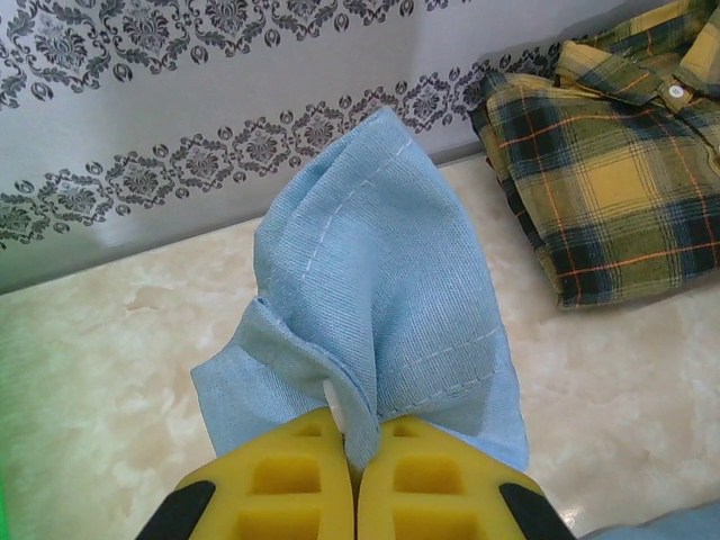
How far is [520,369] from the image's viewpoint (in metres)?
0.384

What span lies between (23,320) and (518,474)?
0.497m

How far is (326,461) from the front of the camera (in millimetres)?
70

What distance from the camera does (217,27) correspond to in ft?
1.101

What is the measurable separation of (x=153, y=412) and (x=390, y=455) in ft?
1.177

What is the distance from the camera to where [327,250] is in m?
0.083

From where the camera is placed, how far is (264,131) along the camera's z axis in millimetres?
424

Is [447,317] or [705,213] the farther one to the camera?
[705,213]

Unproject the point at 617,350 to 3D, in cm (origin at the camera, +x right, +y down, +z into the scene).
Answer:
(23.5, 6.8, 39.0)

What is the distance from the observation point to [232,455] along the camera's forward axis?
7.2cm

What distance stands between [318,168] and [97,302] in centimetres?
42.8

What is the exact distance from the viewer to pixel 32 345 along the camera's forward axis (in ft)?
1.341

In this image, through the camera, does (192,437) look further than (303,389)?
Yes

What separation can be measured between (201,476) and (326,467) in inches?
0.74

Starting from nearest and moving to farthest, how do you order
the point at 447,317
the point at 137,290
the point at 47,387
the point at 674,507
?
1. the point at 447,317
2. the point at 674,507
3. the point at 47,387
4. the point at 137,290

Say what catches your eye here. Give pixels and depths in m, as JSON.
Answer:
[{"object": "plaid shirt", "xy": [613, 158], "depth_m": 0.366}]

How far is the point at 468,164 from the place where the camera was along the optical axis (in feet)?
1.693

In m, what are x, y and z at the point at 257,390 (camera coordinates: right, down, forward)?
(-0.022, 0.027, 0.103)
